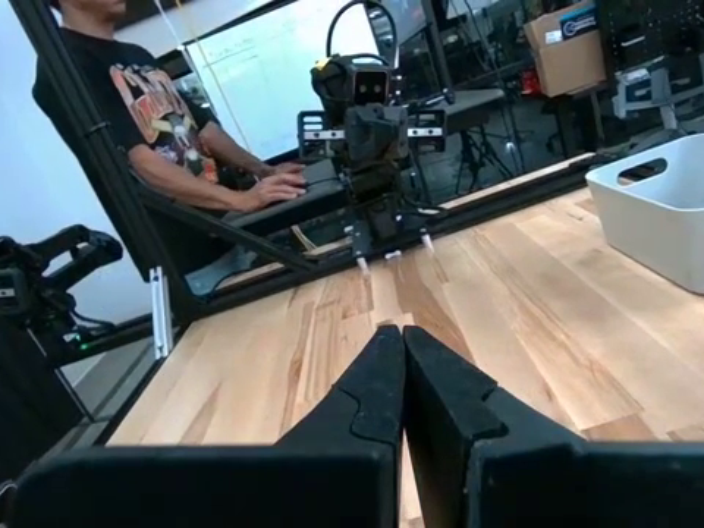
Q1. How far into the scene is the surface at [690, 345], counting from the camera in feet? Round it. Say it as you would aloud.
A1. One foot

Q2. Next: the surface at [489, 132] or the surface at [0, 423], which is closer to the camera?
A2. The surface at [0, 423]

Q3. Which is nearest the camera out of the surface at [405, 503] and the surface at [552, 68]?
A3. The surface at [405, 503]

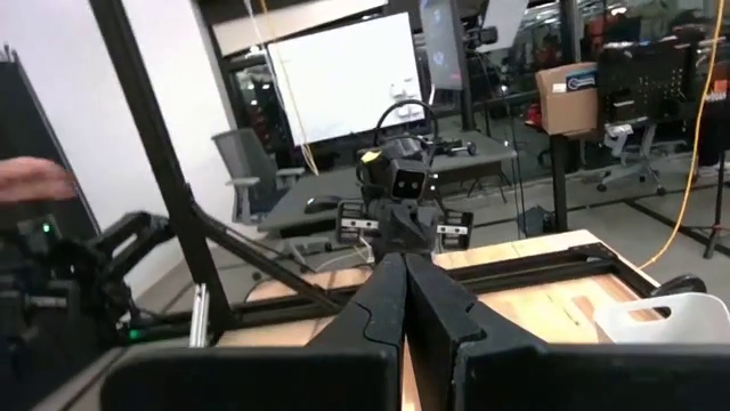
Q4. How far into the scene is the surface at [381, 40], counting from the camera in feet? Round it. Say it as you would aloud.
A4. Ten feet

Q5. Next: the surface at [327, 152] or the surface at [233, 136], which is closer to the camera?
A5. The surface at [233, 136]

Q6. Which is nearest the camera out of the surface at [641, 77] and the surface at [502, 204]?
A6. The surface at [641, 77]

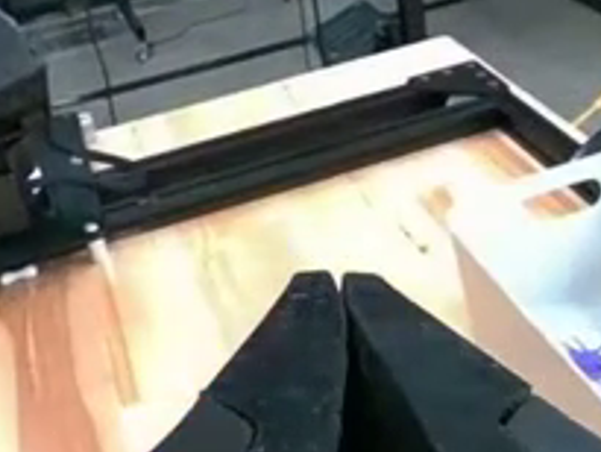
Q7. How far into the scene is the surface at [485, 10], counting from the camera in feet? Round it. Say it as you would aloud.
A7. Ten feet

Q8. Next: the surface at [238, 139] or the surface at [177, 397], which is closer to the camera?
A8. The surface at [177, 397]

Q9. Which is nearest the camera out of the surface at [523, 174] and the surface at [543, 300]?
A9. The surface at [543, 300]

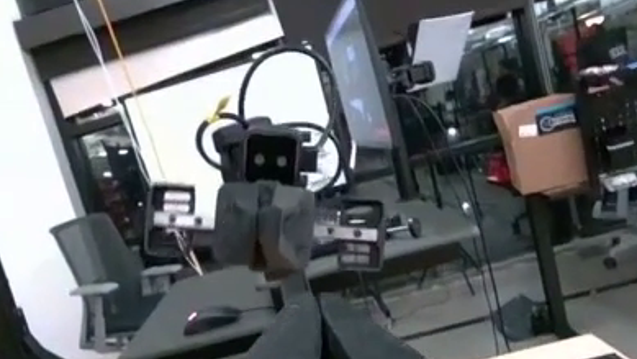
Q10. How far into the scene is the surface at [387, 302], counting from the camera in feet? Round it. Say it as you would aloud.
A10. Eleven feet

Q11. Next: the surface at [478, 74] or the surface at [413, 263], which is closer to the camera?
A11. The surface at [413, 263]

